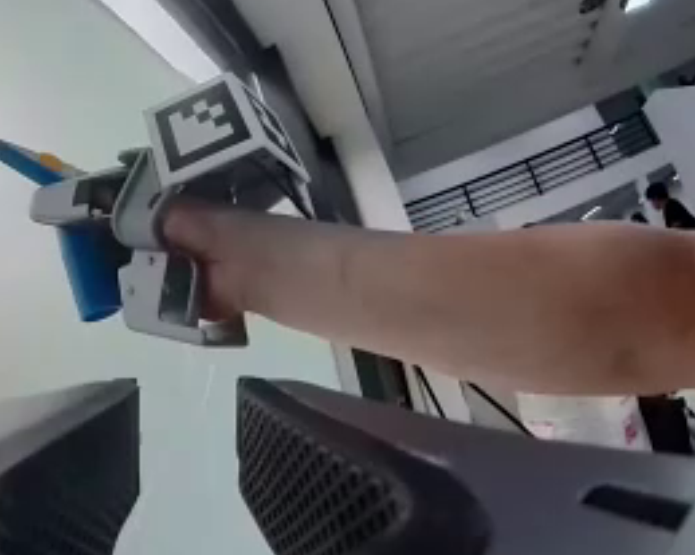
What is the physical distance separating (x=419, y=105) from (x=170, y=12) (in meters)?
2.32

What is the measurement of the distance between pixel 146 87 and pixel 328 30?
1184 mm

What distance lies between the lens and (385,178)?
2.27 m

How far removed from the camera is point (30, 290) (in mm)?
262

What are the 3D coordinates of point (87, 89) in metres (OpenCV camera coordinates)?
(-0.303, -0.225, 0.382)

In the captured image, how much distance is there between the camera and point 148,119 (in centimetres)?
21.8

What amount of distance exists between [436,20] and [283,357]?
2.07m

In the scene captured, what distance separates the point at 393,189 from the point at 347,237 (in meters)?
2.10

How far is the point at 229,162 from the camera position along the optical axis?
0.21 metres

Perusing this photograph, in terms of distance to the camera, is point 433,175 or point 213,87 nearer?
point 213,87

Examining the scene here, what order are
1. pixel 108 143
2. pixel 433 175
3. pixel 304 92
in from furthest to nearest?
pixel 433 175
pixel 304 92
pixel 108 143

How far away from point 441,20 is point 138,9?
1860mm

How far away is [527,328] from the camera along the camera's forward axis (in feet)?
0.69

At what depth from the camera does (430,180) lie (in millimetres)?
3991

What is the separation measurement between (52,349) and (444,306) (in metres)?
0.29

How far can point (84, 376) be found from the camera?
0.30 metres

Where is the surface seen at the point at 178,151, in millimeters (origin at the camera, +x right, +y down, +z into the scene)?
(-94, -72, 211)

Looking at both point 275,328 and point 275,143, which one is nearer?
point 275,143

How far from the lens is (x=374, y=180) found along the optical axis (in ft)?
7.50

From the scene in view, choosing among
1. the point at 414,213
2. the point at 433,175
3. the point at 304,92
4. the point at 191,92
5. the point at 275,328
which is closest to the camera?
the point at 191,92

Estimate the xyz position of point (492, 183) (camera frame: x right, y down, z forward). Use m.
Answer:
(2.170, -1.295, 6.168)

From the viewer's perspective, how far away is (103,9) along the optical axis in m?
0.45

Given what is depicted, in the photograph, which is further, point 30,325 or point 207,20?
point 207,20
